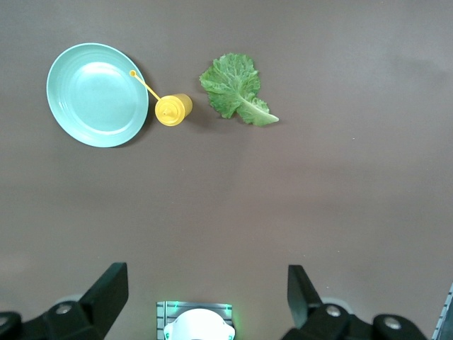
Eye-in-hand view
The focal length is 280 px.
How far away does the mint-green plate seen at [98, 103] sit from the point where this was shot? (Unit: centimetres) Round it. Format: JSON
Answer: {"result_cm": 56}
Any idea how far the green lettuce leaf seen at [231, 84] is from the mint-green plate seen at [98, 103]? (Unit: centimetres) Round it. Format: JSON
Answer: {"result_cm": 28}
How about the mint-green plate seen at [98, 103], does it exceed 40 cm across? Format: JSON
Answer: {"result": false}
